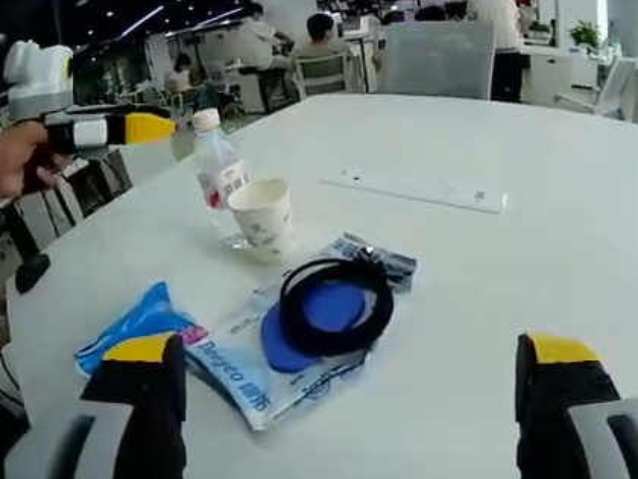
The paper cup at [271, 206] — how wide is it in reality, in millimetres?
59
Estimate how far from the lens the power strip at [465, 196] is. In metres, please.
0.443
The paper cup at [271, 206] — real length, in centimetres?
10.0
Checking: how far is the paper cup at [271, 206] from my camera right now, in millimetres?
329
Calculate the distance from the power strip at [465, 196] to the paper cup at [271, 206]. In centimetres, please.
27.6
